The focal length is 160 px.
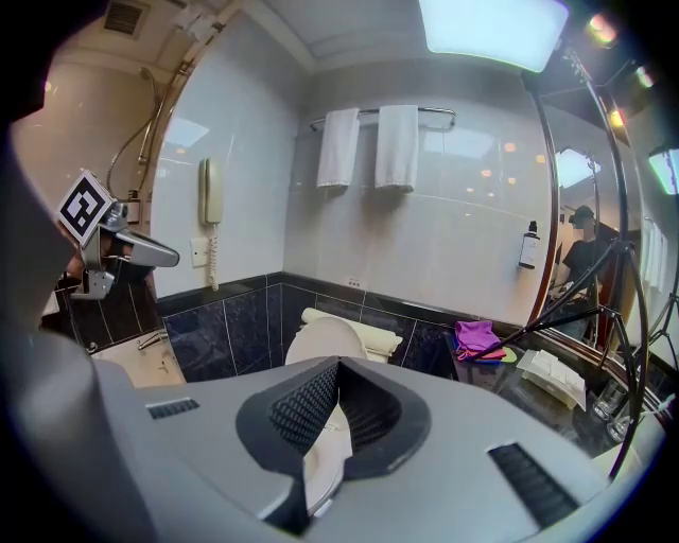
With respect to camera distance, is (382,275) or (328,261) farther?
(328,261)

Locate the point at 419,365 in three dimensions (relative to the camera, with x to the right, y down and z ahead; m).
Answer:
(0.353, 0.397, 0.621)

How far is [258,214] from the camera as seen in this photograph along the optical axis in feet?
2.04

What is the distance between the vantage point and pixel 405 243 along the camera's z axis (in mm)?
571

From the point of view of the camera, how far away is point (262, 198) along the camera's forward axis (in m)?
0.62

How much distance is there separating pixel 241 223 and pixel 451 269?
2.691ft

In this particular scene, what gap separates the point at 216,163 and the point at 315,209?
43.0 cm

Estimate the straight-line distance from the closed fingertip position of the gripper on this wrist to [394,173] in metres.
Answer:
0.54

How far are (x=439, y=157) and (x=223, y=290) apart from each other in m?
0.96

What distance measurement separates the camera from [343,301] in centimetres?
71.7

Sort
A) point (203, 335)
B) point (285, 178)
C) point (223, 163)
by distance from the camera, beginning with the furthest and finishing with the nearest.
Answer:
point (285, 178)
point (203, 335)
point (223, 163)

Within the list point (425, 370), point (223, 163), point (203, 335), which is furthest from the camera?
point (425, 370)

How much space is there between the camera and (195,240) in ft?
1.33

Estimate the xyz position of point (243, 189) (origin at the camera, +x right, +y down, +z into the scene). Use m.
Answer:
(-0.377, -0.340, 0.523)

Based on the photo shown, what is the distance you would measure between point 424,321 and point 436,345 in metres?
0.12

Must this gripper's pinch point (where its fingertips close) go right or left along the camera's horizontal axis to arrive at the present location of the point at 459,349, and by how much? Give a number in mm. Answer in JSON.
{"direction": "right", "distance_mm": 395}

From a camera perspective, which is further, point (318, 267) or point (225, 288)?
point (318, 267)

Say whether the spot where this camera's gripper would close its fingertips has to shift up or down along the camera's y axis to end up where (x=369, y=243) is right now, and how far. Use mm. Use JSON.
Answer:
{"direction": "up", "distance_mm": 185}

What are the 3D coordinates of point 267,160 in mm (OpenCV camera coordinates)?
(-317, -508, 577)

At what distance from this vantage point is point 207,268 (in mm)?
463

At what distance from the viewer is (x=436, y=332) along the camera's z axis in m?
0.57

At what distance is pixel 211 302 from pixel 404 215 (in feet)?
2.59

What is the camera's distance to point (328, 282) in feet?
2.39

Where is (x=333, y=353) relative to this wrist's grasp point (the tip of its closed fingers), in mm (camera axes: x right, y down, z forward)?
(-17, 220, 428)

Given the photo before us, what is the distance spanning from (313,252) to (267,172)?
42.3 centimetres

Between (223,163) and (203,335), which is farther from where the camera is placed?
(203,335)

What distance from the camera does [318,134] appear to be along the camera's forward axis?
620mm
